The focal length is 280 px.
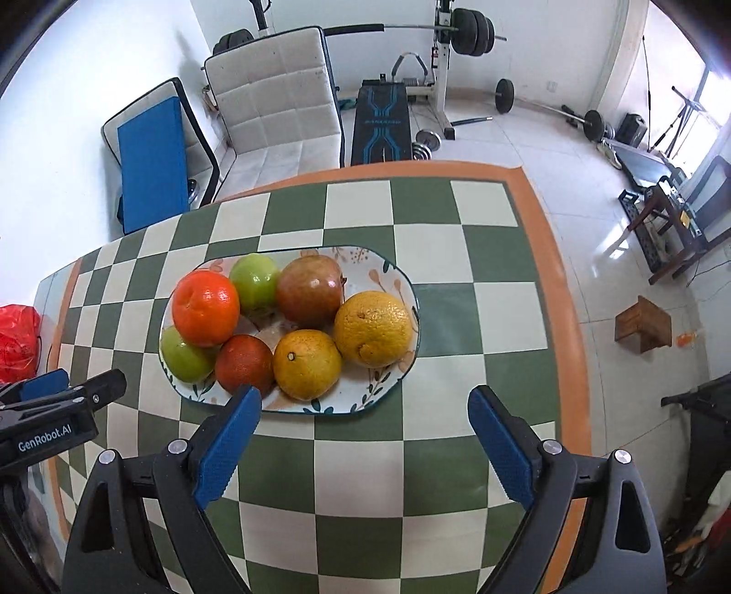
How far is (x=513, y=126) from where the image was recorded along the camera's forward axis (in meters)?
1.457

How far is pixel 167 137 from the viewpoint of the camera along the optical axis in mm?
613

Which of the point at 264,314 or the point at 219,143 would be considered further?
the point at 219,143

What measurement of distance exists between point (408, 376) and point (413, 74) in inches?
79.57

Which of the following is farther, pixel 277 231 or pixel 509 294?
pixel 277 231

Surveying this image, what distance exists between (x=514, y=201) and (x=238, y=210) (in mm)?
369

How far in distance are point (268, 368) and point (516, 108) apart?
2.502m

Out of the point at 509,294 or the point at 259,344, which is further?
the point at 509,294

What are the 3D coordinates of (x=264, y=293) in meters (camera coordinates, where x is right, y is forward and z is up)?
(-0.086, 0.236, 0.015)

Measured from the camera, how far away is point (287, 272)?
0.747ft

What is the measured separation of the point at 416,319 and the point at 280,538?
0.824ft

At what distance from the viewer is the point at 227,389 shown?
0.207m

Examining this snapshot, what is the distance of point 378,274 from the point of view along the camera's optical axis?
0.265 metres

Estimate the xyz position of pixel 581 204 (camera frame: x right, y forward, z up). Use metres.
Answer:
(1.252, 1.170, 0.604)

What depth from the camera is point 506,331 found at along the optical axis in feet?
0.832

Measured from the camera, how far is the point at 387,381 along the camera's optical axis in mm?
225

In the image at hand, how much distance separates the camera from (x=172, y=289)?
0.310 m

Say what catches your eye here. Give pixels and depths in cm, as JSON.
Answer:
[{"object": "reddish-brown fruit", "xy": [309, 289], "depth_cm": 21.8}]
